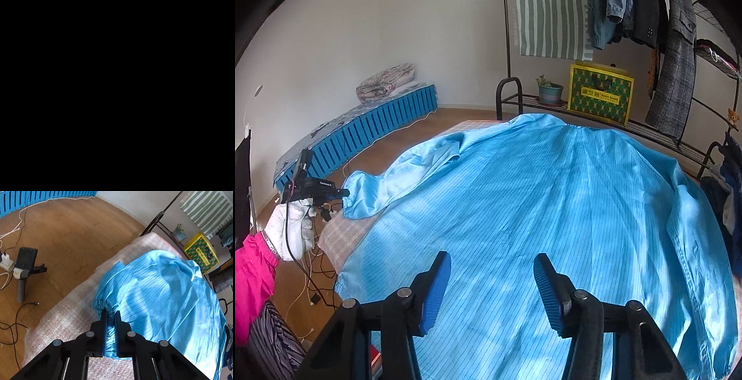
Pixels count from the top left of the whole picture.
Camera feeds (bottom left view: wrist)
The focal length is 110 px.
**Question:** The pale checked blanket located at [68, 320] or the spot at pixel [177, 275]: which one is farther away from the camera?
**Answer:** spot at pixel [177, 275]

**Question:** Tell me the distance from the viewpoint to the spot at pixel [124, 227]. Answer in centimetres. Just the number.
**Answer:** 100.5

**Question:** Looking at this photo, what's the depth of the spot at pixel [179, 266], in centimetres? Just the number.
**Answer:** 30.5

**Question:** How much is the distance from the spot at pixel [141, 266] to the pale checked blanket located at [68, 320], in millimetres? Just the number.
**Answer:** 186

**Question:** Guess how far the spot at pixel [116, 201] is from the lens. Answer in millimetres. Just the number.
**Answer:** 1204

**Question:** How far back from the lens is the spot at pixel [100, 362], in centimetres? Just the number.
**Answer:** 11.7

